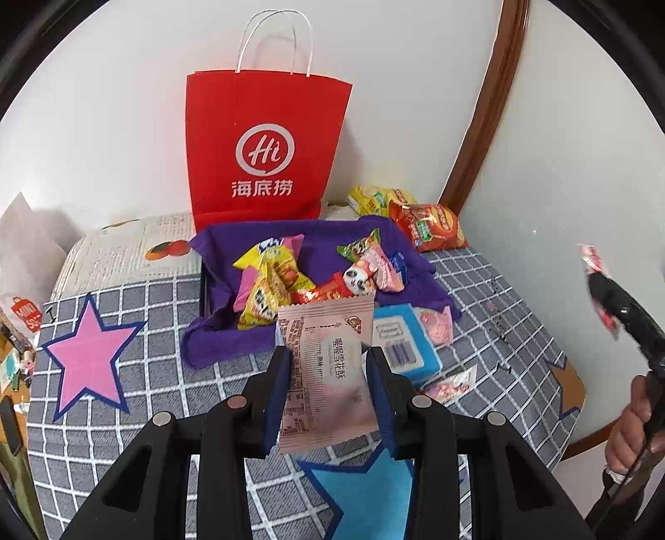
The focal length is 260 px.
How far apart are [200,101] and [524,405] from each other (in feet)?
1.986

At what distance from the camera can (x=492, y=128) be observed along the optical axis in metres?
0.492

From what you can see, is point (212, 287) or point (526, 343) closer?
point (212, 287)

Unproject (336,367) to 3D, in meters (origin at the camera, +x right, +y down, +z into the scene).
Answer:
(0.004, 0.037, 0.115)

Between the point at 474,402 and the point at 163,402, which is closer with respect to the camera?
the point at 163,402

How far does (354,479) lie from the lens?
0.191m

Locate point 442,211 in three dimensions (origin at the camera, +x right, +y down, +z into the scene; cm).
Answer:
(24.8, -16.8, 49.6)

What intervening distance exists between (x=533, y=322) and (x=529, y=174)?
38.3 centimetres

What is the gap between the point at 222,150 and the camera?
0.957ft

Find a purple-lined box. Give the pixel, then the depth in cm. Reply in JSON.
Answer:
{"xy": [315, 249], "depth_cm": 41.0}

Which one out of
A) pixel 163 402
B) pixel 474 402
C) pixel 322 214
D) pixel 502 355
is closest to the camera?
pixel 163 402

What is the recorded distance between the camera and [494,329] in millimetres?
366

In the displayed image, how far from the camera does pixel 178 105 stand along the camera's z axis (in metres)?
0.284

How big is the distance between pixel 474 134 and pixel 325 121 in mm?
509

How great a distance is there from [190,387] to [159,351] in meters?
0.061

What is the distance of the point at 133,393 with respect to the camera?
19.6 centimetres

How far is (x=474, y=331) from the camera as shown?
1.160 ft

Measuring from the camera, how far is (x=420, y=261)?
39.1cm

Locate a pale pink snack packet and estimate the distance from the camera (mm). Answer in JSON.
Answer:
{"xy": [328, 374], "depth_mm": 114}
